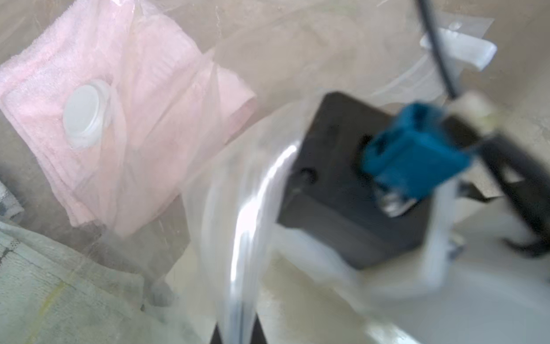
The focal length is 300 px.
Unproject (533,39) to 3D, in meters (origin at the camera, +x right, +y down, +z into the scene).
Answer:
(0.249, -0.122, 0.312)

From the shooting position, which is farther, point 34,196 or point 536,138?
point 536,138

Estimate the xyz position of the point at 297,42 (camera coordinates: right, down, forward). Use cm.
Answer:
(2.1, -12.2, 29.4)

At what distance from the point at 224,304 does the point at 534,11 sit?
40.7cm

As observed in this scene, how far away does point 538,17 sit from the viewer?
0.320 m

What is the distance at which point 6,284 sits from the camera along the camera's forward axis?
7.58 inches

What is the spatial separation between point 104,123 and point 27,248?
10.1cm

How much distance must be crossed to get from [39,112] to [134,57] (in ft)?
0.289

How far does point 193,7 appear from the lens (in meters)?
0.298

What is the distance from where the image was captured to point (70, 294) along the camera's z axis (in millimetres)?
198

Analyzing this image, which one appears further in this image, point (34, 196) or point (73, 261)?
point (34, 196)

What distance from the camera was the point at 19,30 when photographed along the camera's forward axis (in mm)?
277

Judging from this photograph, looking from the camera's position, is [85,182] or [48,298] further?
[85,182]

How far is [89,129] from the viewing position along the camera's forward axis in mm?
217

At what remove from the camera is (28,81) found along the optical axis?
221 mm

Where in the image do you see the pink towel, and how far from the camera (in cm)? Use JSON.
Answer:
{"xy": [150, 74], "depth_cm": 23.8}

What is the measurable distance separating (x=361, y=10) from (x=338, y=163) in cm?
28.2

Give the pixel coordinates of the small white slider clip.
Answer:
[462, 48]

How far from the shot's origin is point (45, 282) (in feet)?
0.646
